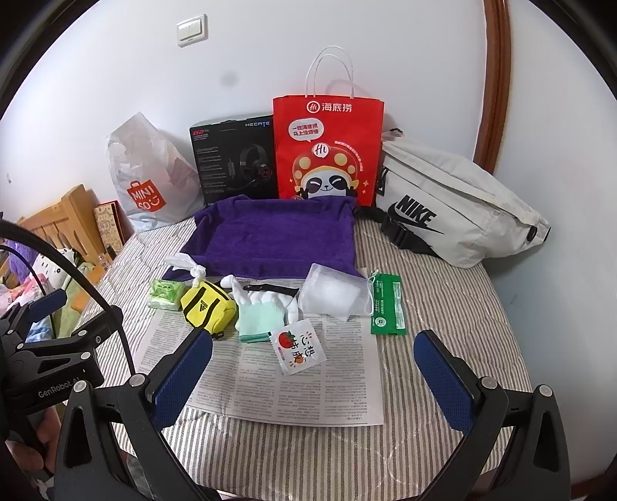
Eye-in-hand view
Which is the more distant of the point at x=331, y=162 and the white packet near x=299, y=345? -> point at x=331, y=162
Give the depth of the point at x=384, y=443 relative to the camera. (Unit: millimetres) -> 210
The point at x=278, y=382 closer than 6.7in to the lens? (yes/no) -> No.
